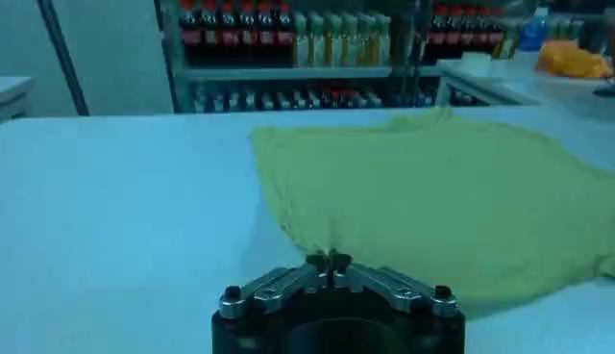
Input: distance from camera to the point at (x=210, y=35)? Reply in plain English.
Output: It's about 1.31 metres away.
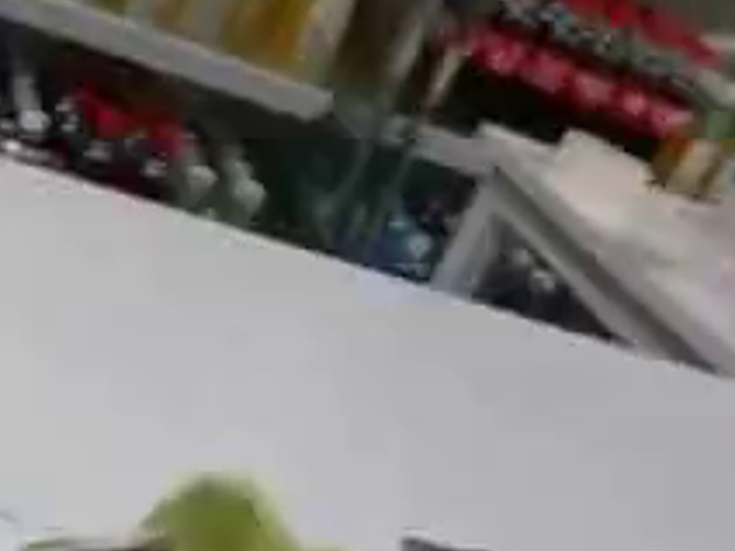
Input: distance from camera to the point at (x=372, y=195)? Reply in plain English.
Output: It's about 1.38 metres away.
